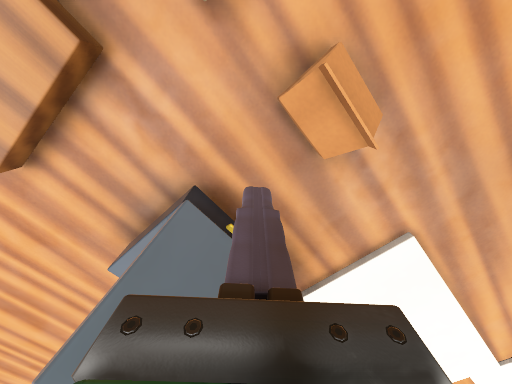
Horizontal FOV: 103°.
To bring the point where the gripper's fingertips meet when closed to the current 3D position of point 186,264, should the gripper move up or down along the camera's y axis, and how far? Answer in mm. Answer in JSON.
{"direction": "down", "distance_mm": 57}

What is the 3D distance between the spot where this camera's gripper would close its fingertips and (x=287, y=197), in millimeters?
99

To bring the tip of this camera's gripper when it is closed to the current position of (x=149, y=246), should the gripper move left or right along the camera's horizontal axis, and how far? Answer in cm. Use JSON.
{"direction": "left", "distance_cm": 8.2}

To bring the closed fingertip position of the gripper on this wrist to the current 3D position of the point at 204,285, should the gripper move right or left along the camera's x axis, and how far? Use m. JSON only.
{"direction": "left", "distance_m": 0.045}

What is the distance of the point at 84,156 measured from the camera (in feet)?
0.777

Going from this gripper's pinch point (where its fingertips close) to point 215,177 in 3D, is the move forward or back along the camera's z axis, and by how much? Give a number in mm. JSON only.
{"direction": "forward", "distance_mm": 79}

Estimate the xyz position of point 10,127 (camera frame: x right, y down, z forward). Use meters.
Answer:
(-0.235, -0.062, 0.194)

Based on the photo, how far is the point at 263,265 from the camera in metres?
0.086

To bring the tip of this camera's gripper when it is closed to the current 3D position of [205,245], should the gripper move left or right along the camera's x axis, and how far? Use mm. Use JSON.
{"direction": "left", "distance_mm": 48}

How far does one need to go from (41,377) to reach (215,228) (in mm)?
137

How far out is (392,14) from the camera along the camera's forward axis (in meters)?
0.182

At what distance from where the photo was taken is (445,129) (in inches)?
8.79

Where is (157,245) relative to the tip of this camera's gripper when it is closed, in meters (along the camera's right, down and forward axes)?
(-0.078, 0.039, -0.009)

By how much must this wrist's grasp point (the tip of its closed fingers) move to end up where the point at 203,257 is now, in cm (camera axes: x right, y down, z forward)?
(-4.8, 5.6, 1.6)

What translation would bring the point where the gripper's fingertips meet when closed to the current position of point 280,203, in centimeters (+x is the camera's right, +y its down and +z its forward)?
(3.1, 1.2, 9.4)

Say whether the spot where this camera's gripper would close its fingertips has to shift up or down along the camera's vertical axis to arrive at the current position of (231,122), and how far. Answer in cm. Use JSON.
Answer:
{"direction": "up", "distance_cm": 7.9}

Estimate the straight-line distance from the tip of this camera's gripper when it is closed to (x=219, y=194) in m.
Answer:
0.100

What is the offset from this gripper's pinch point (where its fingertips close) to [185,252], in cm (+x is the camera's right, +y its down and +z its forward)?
(-6.1, 4.9, 0.6)

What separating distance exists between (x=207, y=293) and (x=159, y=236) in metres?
0.063

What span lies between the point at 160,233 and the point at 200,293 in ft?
0.196
